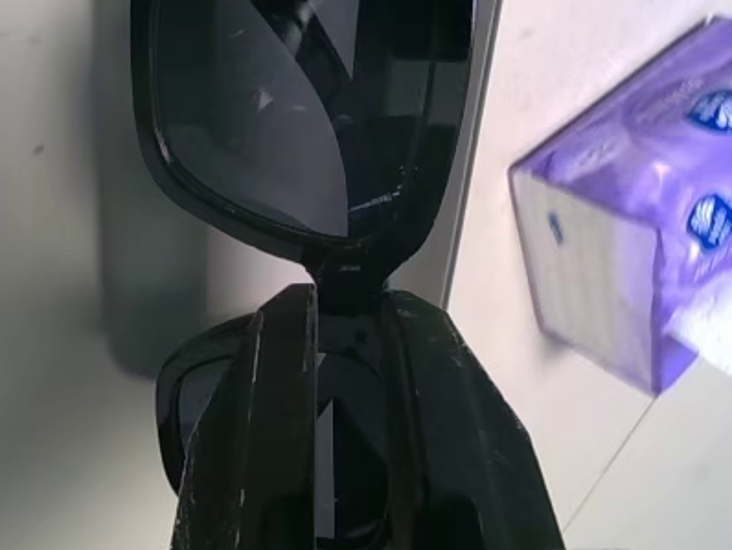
How far is the black sunglasses at x=309, y=68 away from pixel x=285, y=57? Answer in inches. 0.2 inches.
whats closer to the camera the black sunglasses at x=309, y=68 or pixel x=403, y=473 Pixel x=403, y=473.
the depth at pixel x=157, y=298? Answer in inches. 8.2 inches.
Please tell me the depth of pixel x=285, y=57 as seen from the camera. Answer in inches. 4.9 inches.
which is nearer, pixel x=594, y=418 or pixel x=297, y=390 Pixel x=297, y=390.
